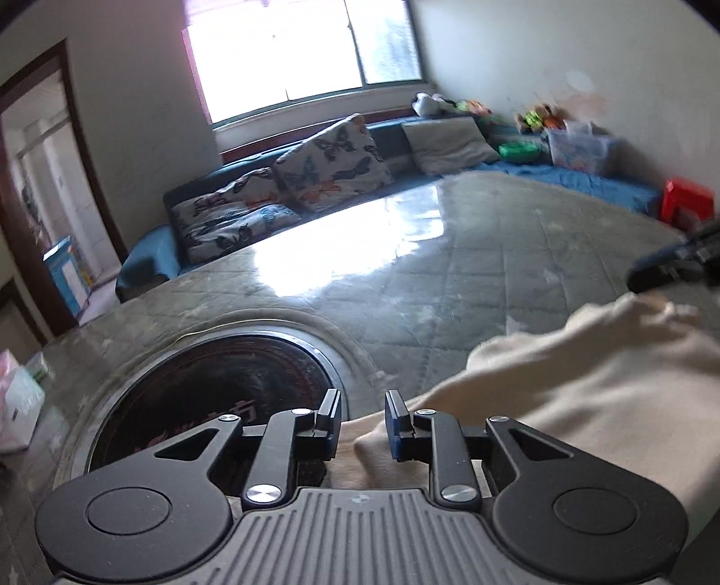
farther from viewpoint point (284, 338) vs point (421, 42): Point (421, 42)
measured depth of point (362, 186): 181 centimetres
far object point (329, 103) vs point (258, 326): Point (329, 103)
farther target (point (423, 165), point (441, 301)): Point (423, 165)
